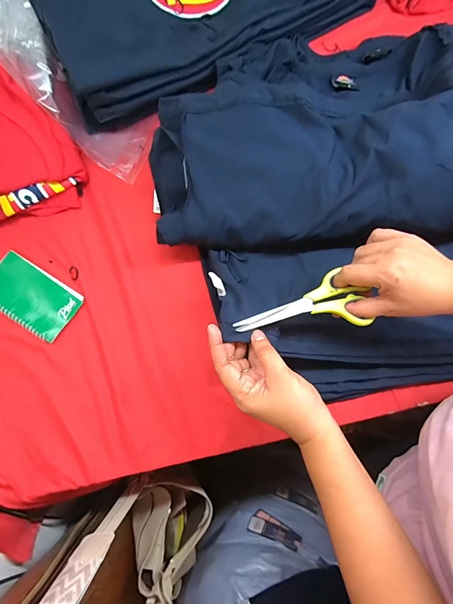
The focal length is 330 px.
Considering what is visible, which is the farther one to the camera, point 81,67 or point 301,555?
point 301,555

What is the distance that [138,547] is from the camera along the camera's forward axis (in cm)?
61.4

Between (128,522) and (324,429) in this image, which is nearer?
(324,429)

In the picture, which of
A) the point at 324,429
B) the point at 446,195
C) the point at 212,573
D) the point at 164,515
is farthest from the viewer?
the point at 212,573

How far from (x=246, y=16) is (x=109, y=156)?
30.2cm

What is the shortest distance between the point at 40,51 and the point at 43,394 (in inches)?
18.91

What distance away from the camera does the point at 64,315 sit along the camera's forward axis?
486 mm

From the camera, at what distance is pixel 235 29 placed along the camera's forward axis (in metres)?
0.518

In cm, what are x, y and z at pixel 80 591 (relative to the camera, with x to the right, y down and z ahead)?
(-15.7, 31.1, 34.2)

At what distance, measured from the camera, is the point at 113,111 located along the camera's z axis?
491 millimetres

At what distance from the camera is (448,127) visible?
1.302 ft

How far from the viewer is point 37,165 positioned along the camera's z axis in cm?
48.2

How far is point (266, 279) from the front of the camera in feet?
1.516

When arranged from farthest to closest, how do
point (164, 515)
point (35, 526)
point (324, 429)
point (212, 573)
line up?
point (212, 573) → point (164, 515) → point (35, 526) → point (324, 429)

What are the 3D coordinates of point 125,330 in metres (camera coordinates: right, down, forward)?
(-0.150, 0.042, 0.485)

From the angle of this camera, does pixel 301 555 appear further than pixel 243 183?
Yes

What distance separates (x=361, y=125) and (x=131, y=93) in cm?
32.4

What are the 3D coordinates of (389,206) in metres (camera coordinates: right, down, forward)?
(0.215, -0.125, 0.436)

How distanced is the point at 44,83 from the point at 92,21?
0.105 metres

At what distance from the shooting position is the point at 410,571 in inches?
11.08

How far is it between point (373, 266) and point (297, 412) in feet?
0.596

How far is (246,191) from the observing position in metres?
0.435

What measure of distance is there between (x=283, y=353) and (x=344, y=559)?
0.221 m
